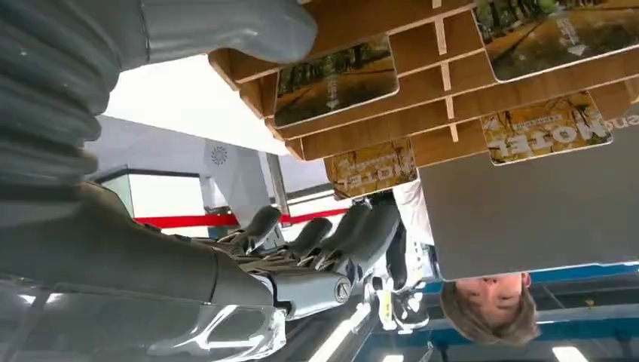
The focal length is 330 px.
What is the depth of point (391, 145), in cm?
20.4
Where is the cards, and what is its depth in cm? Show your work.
Location: (335, 79)
Endpoints: (275, 100), (394, 61)
Size in the image = sqrt((394 - 275)**2 + (100 - 61)**2) = 125 px
Actual size ~ 5.3 cm
Distance = focal length * actual size / size in the image = 330 * 5.3 / 125 = 14.0 cm
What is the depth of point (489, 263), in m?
0.306
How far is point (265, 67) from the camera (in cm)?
15.5
